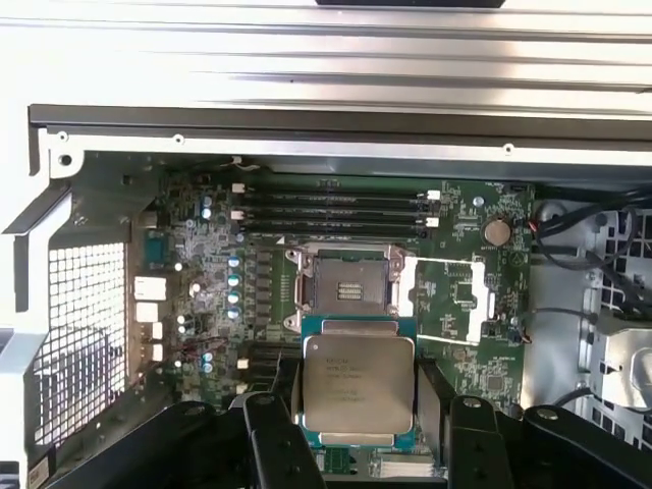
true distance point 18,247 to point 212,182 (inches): 5.9
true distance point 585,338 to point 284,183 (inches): 11.2
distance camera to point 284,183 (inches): 12.5
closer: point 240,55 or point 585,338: point 240,55
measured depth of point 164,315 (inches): 12.3
